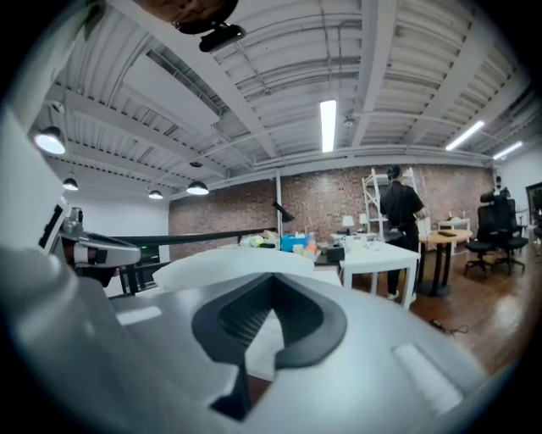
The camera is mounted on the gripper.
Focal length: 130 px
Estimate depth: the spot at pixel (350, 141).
2.4 metres.

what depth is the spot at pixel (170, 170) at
3.3 metres.

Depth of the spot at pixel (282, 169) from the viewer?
3.4 metres.

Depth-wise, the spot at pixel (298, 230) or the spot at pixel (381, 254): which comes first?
The spot at pixel (381, 254).

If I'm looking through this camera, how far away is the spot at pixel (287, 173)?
3.3 metres.

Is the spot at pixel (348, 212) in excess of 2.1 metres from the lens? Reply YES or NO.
YES.

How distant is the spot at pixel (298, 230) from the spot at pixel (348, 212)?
1.3 metres.

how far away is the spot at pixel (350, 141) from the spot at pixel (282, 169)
1.8 metres.

